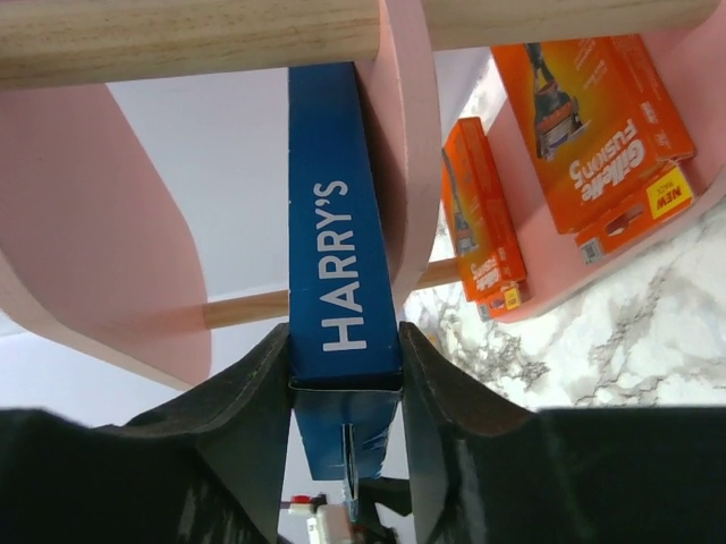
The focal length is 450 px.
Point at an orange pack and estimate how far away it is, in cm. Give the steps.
Position in the image: (474, 204)
Opposite edges: (453, 128), (497, 291)
Span in pixels = sqrt((497 - 453)^2 + (291 - 128)^2) = 169 px
True span ≈ 17.9 cm
Distance = focal length * true span / span in pixels = 450 * 17.9 / 169 = 47.7 cm
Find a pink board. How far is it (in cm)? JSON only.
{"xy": [102, 278], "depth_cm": 23.9}
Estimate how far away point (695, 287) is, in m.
0.277
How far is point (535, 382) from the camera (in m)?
0.496
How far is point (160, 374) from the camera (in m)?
0.316
